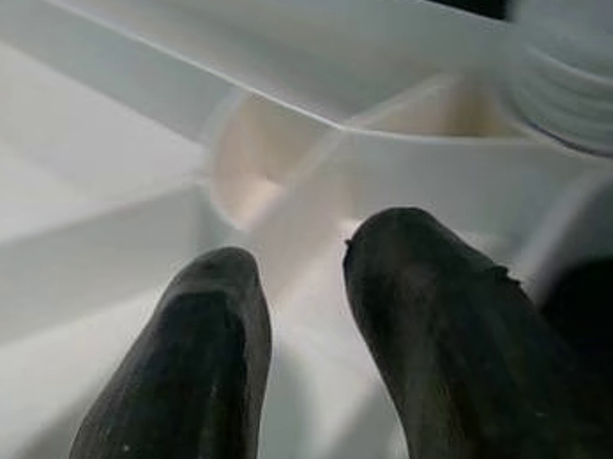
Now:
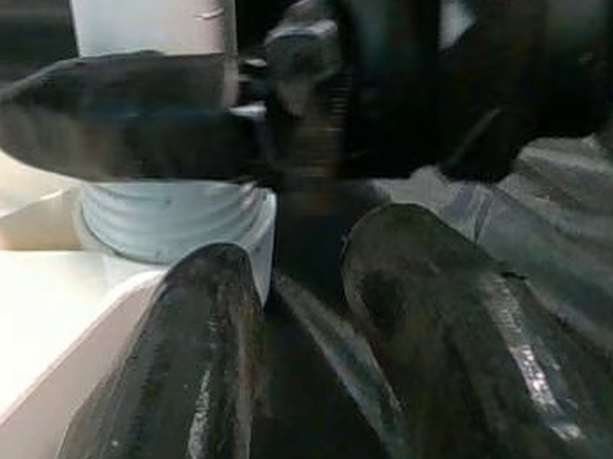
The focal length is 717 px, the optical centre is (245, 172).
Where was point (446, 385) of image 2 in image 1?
on the gripper
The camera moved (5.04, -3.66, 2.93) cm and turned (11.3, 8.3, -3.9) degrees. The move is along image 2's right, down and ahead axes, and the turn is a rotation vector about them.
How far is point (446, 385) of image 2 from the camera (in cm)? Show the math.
In image 1: it moves with the camera, so can't triangulate
Depth ≈ 6.6 cm
